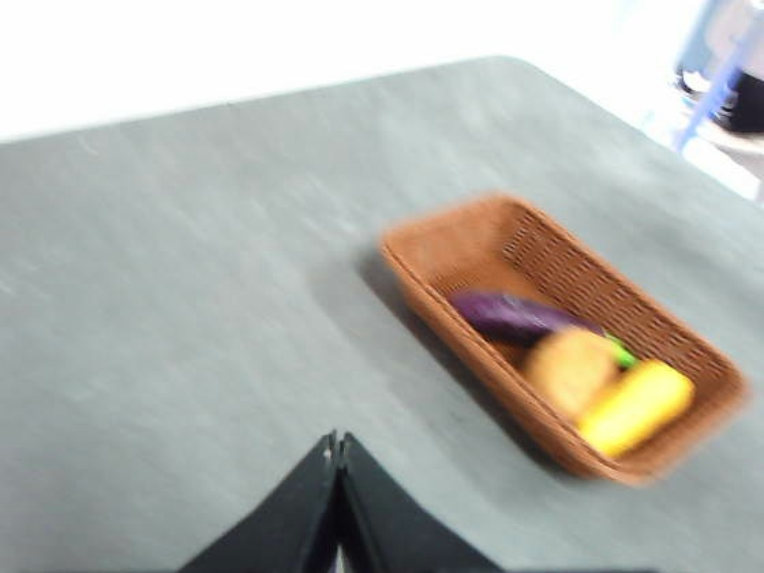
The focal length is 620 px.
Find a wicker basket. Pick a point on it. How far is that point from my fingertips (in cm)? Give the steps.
Where the fingertips would meet: pixel (337, 454), depth: about 13.3 cm
Wicker basket: pixel (493, 244), depth: about 67.2 cm
Forward = object depth - fingertip depth = 67.2 - 13.3 = 53.9 cm
Right of the fingertips: about 16.8 cm
Down from the fingertips: about -11.8 cm
Total distance = sqrt(forward^2 + right^2 + down^2) = sqrt(53.9^2 + 16.8^2 + (-11.8)^2) = 57.7 cm
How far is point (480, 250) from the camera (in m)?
0.665
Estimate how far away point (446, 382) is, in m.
0.539
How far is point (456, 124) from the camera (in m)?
0.868
